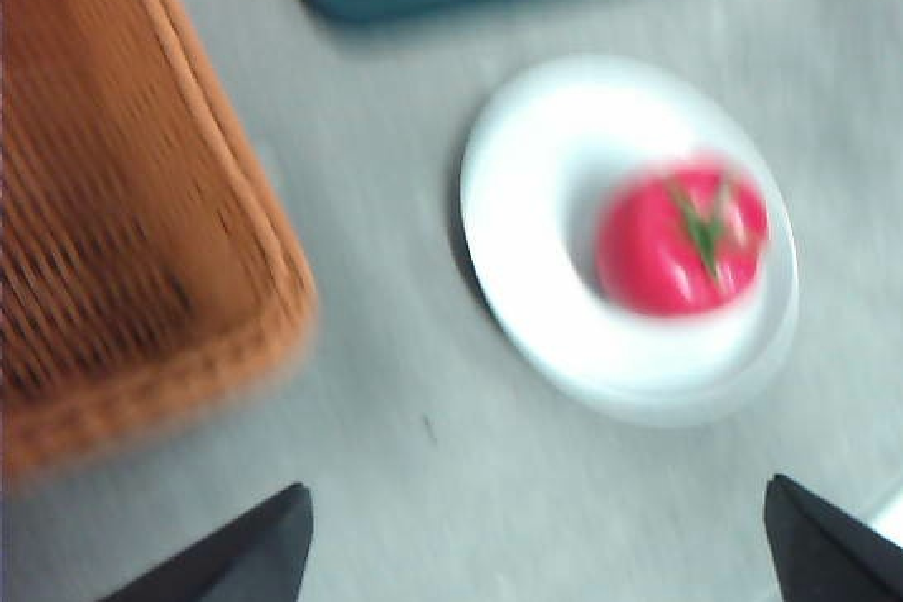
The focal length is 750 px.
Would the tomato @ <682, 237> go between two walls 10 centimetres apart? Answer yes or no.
yes
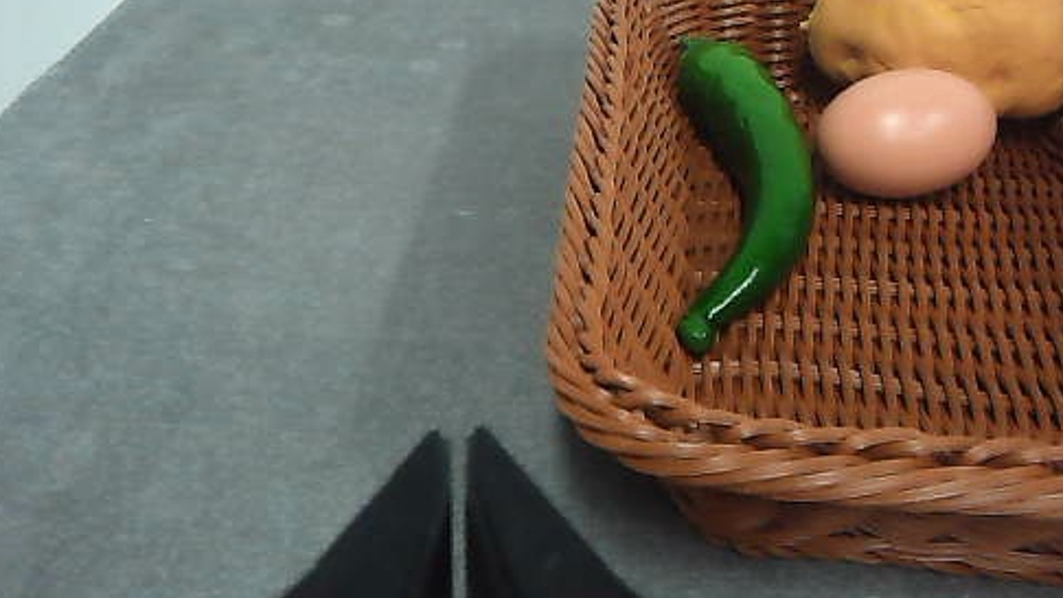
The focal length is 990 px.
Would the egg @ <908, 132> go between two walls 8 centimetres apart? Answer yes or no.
yes
